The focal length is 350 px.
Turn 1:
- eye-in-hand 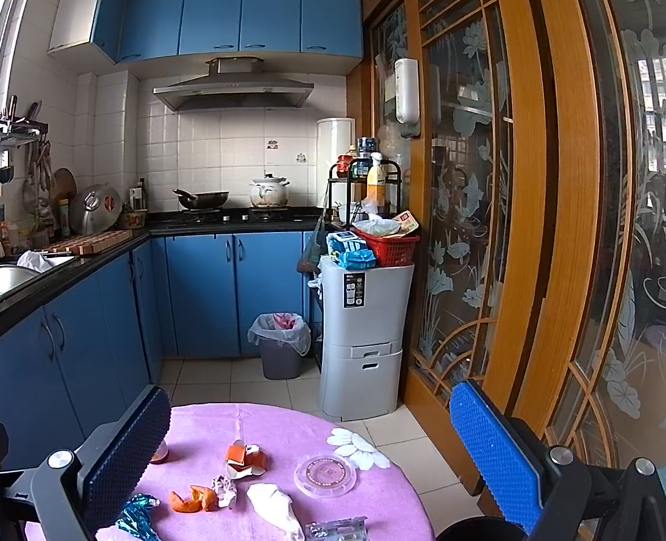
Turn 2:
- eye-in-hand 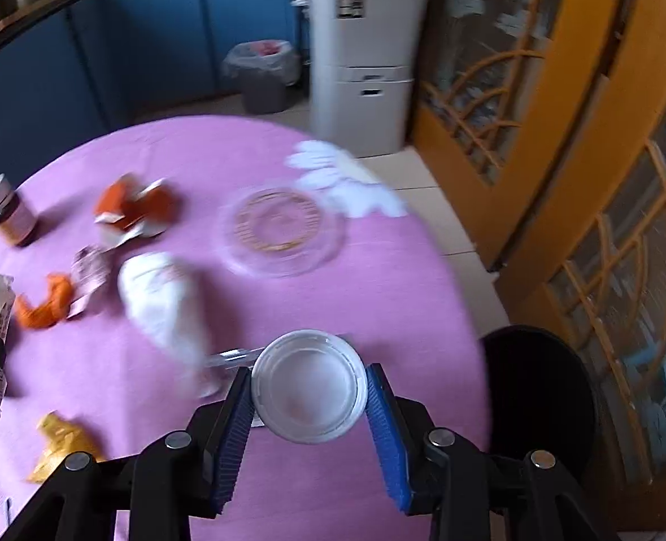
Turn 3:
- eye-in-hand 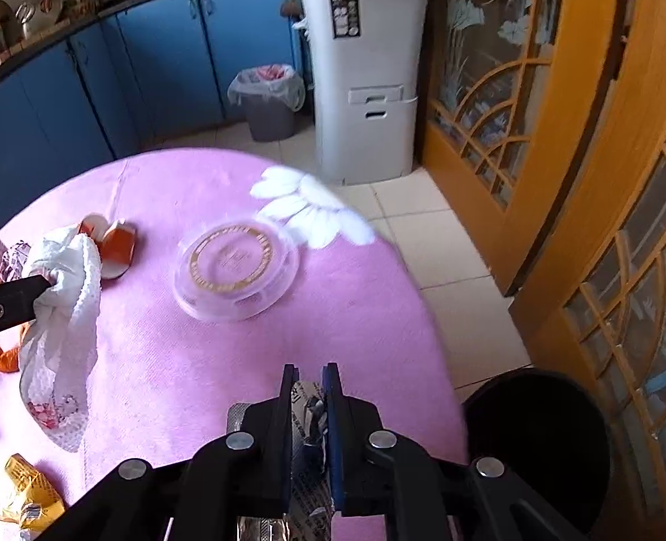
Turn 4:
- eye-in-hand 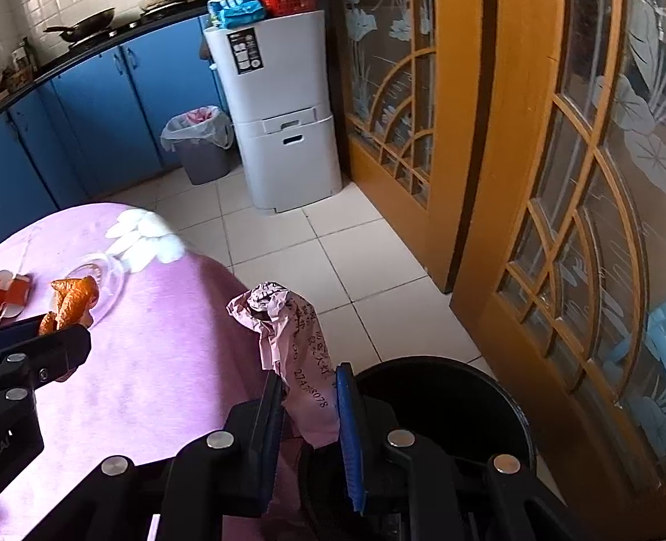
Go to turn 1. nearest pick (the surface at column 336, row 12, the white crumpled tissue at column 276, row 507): white crumpled tissue at column 276, row 507
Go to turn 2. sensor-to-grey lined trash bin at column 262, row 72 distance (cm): 122.6
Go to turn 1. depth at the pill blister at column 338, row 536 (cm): 32.5
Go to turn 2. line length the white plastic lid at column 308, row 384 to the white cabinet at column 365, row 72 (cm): 109.5
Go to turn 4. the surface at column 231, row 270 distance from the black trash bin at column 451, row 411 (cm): 88.3
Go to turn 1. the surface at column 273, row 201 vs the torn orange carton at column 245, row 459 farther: surface at column 273, row 201
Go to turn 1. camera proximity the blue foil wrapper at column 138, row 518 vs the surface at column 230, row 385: blue foil wrapper at column 138, row 518
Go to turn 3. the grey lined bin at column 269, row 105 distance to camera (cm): 129.7
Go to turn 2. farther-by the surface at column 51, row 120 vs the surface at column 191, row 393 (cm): 52.6
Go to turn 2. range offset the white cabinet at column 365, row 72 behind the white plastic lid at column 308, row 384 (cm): 85.6
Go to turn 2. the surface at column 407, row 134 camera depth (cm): 131.9
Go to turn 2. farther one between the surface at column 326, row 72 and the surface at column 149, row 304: surface at column 326, row 72
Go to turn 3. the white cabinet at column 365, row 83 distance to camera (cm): 94.4
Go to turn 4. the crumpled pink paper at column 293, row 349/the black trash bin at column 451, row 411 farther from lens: black trash bin
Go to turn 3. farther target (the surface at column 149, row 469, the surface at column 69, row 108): surface at column 69, row 108
